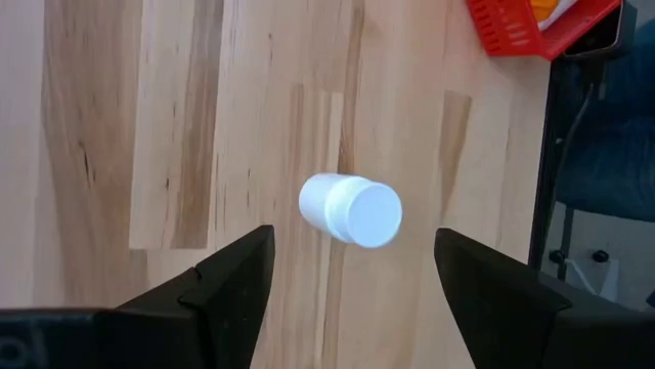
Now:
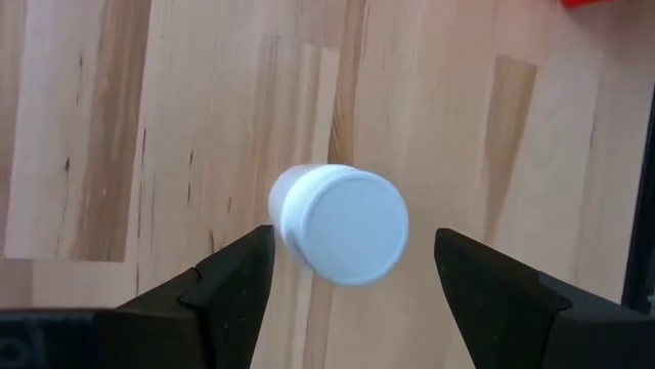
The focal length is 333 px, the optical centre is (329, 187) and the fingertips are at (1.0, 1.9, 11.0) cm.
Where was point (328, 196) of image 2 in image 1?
[358, 201]
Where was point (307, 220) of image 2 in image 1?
[348, 218]
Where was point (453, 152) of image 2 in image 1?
[419, 159]
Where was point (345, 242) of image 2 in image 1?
[368, 226]
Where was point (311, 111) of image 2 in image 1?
[326, 135]
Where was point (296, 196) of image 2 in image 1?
[336, 201]
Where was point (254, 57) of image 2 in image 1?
[287, 101]
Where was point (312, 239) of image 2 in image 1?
[352, 229]
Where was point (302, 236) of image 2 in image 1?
[347, 224]
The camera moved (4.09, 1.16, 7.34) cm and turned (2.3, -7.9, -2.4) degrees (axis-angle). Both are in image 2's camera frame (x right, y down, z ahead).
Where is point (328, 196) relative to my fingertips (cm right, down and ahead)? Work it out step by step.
Same point in image 1: (358, 201)
Lens distortion: small
With the camera's turn undone = (358, 201) rotated by (-2.3, 7.9, 2.4) degrees = (404, 217)
Shift in x = 404 - 328 = 76 px
Pixels from centre = 404 - 329 = 75 px
Depth = (focal length × move right - pixels from centre × move ahead) / shift = (333 × 4.09 - 75 × 7.34) / 76 = (1361.97 - 550.5) / 76 = 811.47 / 76 = 10.7 cm
Right of the camera = (x - centre x) × depth / focal length = (328 - 329) × 10.7 / 333 = 0.0 cm
Down from the camera = (y - centre y) × depth / focal length = (196 - 187) × 10.7 / 333 = 0.3 cm
Offset = (right, down, depth) - fingertips = (0.0, 0.3, 10.7) - (1.0, 1.9, 11.0) = (-1.0, -1.6, -0.3) cm
Is that point where the fingertips would close? maybe
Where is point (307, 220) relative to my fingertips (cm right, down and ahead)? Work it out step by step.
Same point in image 1: (348, 218)
Lens distortion: small
With the camera's turn undone = (348, 218) rotated by (-2.3, 7.9, 2.4) degrees = (393, 234)
Shift in x = 393 - 307 = 86 px
Pixels from centre = 393 - 329 = 64 px
Depth = (focal length × move right - pixels from centre × move ahead) / shift = (333 × 4.09 - 64 × 7.34) / 86 = (1361.97 - 469.76) / 86 = 892.21 / 86 = 10.4 cm
Right of the camera = (x - centre x) × depth / focal length = (307 - 329) × 10.4 / 333 = -0.7 cm
Down from the camera = (y - centre y) × depth / focal length = (220 - 187) × 10.4 / 333 = 1.0 cm
Offset = (right, down, depth) - fingertips = (-0.7, 1.0, 10.4) - (1.0, 1.9, 11.0) = (-1.7, -0.9, -0.6) cm
Is that point where the fingertips would close? maybe
